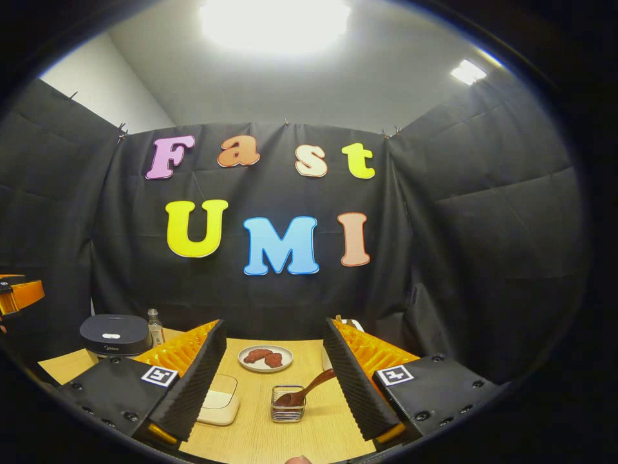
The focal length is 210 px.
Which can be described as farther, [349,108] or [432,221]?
[349,108]

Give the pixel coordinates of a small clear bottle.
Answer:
(156, 327)

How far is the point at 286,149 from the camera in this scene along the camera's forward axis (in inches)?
43.65

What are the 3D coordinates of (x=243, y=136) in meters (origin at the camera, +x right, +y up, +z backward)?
(-0.371, 0.652, -1.070)

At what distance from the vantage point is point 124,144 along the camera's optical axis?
2.814 ft

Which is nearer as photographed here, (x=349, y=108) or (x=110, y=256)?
(x=110, y=256)

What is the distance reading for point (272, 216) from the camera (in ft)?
3.267

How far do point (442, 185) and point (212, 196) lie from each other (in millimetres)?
1202

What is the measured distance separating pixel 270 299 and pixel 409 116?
2759 millimetres

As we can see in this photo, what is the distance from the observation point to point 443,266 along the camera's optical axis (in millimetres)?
851

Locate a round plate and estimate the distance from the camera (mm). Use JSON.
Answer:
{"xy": [265, 358], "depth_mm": 606}

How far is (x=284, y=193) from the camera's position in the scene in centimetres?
103.9

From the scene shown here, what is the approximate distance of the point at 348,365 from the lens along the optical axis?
0.087 meters

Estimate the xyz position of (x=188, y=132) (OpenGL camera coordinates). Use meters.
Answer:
(-0.720, 0.727, -0.993)

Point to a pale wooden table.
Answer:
[254,425]

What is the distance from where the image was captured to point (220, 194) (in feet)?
3.153

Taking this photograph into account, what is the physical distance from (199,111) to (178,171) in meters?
2.260

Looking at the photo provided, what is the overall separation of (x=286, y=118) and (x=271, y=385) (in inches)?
117.37

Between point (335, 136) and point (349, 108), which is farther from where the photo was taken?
point (349, 108)

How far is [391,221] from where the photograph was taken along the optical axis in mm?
1109
